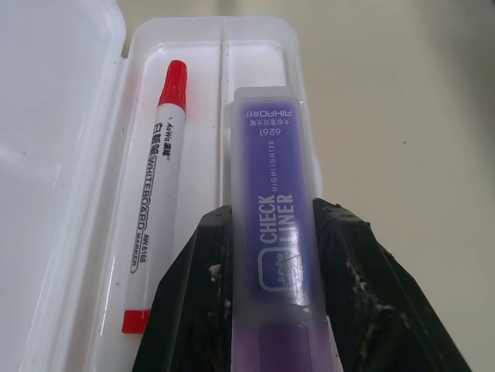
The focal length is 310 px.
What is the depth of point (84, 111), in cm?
13.4
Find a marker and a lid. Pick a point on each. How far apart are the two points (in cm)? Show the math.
Marker: at (153, 238), depth: about 12.1 cm
Lid: at (59, 145), depth: about 12.1 cm
Difference across the image: about 5.3 cm
Depth difference = 12.1 - 12.1 = 0.0 cm
Total distance = sqrt(difference across the image^2 + depth difference^2) = sqrt(5.3^2 + 0.0^2) = 5.3 cm
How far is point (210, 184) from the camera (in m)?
0.143
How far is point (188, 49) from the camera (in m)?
0.177
